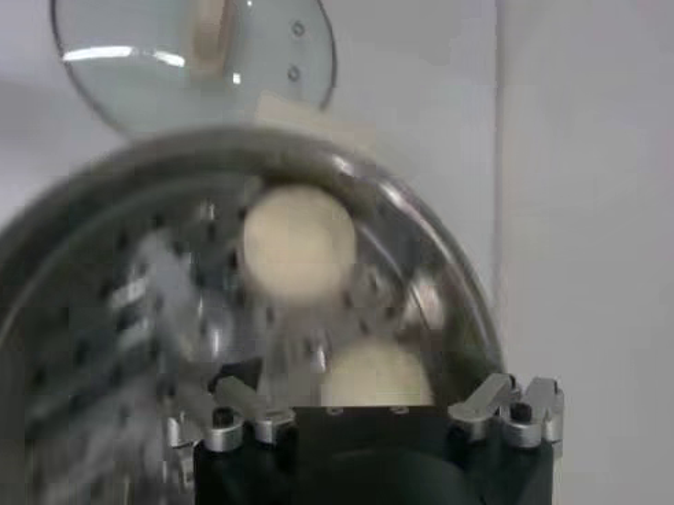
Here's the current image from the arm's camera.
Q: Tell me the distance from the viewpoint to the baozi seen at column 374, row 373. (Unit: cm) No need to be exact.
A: 29cm.
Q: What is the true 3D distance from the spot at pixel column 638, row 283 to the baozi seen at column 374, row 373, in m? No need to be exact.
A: 0.28m.
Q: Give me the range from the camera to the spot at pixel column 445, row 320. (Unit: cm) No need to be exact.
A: 30cm.
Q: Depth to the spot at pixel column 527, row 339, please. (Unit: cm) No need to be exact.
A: 51cm.
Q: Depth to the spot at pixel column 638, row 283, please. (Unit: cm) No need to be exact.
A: 40cm.
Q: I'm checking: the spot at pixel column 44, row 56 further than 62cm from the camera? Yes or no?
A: No.
